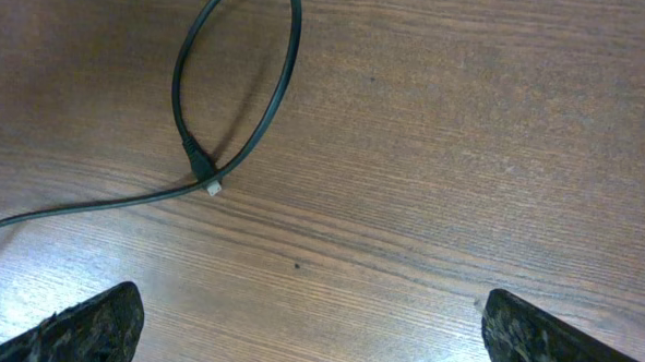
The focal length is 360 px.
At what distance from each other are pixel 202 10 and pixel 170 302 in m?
0.22

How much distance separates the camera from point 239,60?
0.854ft

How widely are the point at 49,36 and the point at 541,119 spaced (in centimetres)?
38.0

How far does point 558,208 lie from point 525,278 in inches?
1.98

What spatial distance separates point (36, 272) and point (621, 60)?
45.6 cm

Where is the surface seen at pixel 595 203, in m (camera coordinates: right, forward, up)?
(0.175, 0.229, -0.014)

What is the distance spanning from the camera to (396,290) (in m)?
0.25

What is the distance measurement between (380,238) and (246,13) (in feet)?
0.63

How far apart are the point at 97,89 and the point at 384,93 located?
0.23 metres

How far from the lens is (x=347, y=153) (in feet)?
0.82

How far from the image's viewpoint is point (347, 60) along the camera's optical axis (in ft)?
0.82

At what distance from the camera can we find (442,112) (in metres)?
0.24

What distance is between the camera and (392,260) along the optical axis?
0.25m

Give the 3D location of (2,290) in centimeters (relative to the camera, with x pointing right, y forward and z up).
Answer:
(-26.8, 29.0, -9.2)

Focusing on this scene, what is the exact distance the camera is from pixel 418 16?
24.3 cm

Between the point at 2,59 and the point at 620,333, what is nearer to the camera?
the point at 620,333

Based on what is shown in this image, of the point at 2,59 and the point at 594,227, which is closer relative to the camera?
the point at 594,227

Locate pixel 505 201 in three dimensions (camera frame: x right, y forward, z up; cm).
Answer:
(12.1, 23.6, -1.3)

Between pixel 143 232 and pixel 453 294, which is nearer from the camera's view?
pixel 453 294

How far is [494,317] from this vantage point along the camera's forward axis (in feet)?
0.30

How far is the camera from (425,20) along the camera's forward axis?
24.2 centimetres
